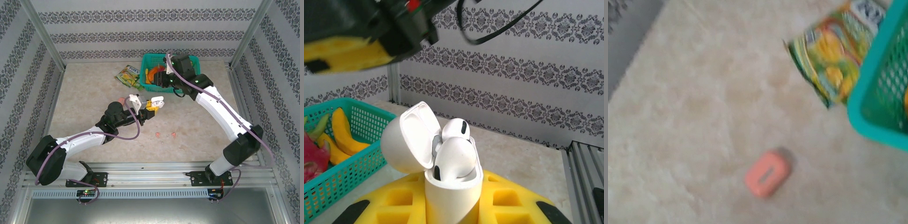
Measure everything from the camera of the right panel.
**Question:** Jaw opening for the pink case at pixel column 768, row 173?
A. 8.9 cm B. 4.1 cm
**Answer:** B

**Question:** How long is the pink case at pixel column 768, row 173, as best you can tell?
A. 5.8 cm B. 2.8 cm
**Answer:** A

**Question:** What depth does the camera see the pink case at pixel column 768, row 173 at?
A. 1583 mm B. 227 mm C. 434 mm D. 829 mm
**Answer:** C

